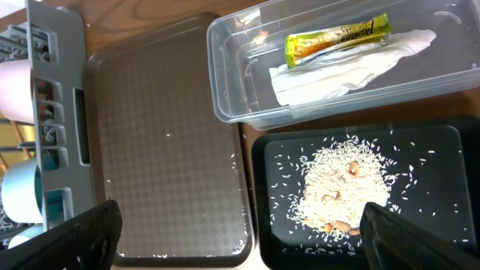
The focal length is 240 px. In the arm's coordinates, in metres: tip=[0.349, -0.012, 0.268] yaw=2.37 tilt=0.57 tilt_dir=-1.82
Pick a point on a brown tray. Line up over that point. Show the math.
Brown tray: at (166, 151)
Going straight down, the gripper lands at: (295, 168)
Error right in the picture ≈ -0.219 m
Error up in the picture ≈ 0.024 m
Picture right, in the arm's axes = (cos(yaw), sin(yaw)) = (cos(2.37), sin(2.37)) = (-0.717, 0.697)
Picture up, in the arm's axes = (-sin(yaw), cos(yaw)) = (-0.697, -0.717)
Move = error right × picture right + error up × picture up = -0.219 × (-0.717, 0.697) + 0.024 × (-0.697, -0.717) = (0.140, -0.170) m
Target = tip + move = (0.349, -0.012) + (0.140, -0.170) = (0.489, -0.182) m
Length of the move = √(0.140² + (-0.170)²) = 0.220 m
Lined up already (within 0.02 m)? 0.220 ≥ 0.02, so no
